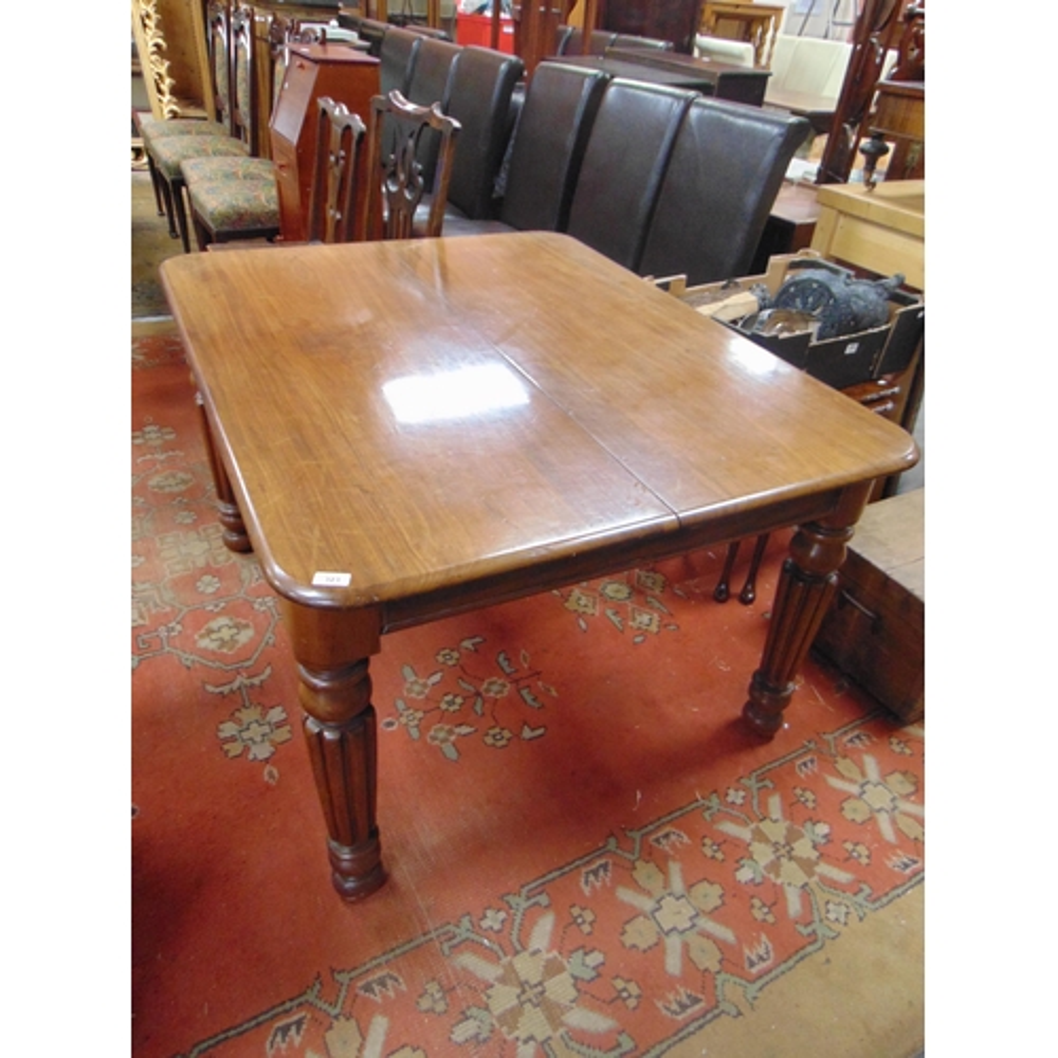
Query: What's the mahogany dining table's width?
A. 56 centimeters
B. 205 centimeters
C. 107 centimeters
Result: C
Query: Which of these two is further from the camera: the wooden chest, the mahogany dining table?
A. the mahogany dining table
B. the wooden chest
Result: B
